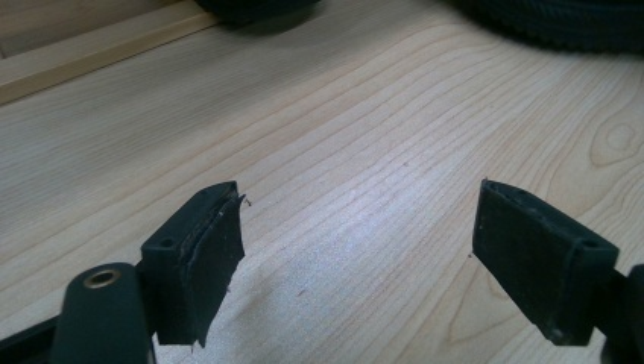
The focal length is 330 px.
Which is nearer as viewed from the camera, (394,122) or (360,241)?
(360,241)

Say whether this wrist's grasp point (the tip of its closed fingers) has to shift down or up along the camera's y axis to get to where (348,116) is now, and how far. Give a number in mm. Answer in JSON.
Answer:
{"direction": "up", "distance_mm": 43}

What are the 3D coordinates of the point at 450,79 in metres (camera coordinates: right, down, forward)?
(0.078, -0.063, 0.200)

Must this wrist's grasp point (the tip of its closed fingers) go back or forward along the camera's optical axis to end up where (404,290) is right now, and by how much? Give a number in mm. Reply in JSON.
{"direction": "forward", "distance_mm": 19}

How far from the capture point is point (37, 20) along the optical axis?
193mm

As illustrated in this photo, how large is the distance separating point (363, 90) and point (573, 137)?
0.391 ft

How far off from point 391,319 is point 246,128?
0.11 metres

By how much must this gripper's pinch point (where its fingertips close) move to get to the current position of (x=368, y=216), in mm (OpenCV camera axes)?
(11, 8, 35)

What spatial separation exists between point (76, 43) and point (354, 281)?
7.65 inches

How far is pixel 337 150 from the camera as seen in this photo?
0.545ft

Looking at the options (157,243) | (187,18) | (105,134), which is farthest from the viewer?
(187,18)

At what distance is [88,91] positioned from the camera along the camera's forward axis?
17.5cm

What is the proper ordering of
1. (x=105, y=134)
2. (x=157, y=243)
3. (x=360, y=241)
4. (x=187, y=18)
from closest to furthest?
1. (x=157, y=243)
2. (x=360, y=241)
3. (x=105, y=134)
4. (x=187, y=18)

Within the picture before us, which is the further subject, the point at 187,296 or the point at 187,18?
the point at 187,18

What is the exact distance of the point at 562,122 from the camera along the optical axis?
187mm

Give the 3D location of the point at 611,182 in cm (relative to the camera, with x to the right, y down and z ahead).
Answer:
(14.7, 0.0, 16.7)

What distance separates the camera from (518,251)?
7.9 centimetres

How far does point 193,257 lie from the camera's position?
6.6 cm

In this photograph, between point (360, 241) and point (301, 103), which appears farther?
point (301, 103)

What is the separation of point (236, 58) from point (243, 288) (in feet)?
0.45

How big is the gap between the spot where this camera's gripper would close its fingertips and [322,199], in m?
0.04

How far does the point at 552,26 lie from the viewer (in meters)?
0.21

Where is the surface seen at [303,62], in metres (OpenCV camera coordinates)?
(-0.012, -0.072, 0.198)

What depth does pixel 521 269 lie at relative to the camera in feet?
0.26

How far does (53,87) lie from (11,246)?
0.09 metres

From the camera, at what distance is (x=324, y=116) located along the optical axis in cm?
17.7

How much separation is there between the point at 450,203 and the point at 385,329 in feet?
0.22
